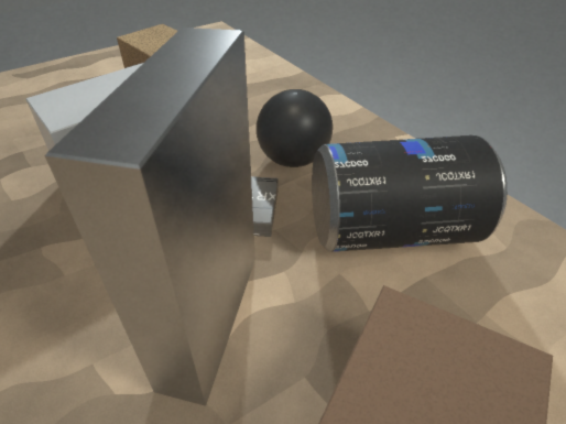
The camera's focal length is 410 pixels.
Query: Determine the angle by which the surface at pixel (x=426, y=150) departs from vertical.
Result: Roughly 88°
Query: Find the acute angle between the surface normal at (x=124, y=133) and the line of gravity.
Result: Roughly 0°
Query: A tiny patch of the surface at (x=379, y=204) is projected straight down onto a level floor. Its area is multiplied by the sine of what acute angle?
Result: Roughly 33°
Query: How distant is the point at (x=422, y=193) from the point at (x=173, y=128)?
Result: Roughly 175 mm
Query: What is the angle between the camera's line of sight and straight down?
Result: Roughly 47°
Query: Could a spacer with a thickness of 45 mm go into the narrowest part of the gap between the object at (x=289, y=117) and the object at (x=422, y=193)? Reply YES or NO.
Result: NO
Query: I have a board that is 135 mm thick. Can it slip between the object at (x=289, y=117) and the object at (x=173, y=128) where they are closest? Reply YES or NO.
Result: NO
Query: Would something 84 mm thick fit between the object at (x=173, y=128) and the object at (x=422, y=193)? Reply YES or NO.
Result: NO
